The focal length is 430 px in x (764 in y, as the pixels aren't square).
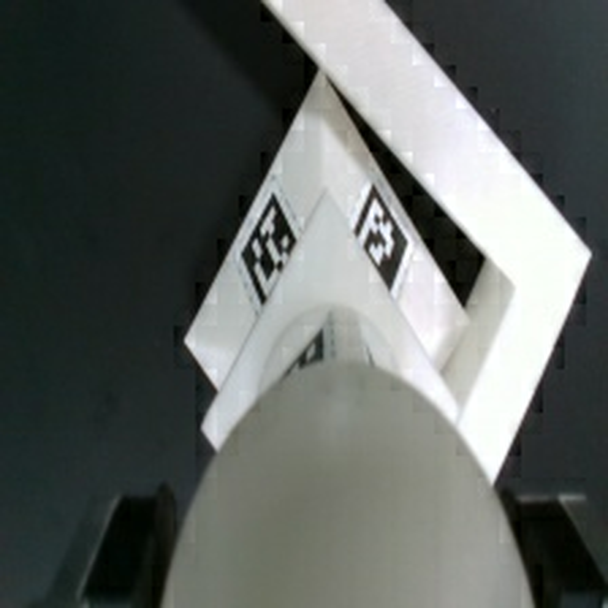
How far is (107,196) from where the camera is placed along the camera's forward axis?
183 millimetres

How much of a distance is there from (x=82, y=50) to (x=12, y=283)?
67 mm

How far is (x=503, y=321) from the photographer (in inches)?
6.31

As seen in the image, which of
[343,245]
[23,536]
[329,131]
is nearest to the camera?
[343,245]

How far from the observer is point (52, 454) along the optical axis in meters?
0.200

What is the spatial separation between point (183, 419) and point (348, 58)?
0.117 meters

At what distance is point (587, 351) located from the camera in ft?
0.618

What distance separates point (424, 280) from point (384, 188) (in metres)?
0.028

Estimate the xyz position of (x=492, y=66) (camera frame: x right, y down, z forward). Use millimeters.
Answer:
(74, -53, 173)

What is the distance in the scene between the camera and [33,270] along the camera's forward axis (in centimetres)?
18.8

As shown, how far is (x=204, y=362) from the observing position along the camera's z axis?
0.183 metres

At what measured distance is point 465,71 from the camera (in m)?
0.173

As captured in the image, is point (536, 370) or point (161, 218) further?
point (161, 218)

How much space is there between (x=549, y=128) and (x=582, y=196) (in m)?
0.022

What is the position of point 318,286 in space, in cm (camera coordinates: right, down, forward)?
(0.3, -0.2, 12.1)

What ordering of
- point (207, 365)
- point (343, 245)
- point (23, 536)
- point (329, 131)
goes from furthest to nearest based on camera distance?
point (23, 536), point (207, 365), point (329, 131), point (343, 245)

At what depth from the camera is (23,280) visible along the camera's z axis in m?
0.189

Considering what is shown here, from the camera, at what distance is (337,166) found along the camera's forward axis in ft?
0.534

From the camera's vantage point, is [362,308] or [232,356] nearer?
[362,308]

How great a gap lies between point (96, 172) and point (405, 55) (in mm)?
129

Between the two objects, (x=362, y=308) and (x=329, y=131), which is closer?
(x=362, y=308)

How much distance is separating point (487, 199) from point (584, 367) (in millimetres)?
78

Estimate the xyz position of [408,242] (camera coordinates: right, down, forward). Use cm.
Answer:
(4.1, -1.3, 17.4)
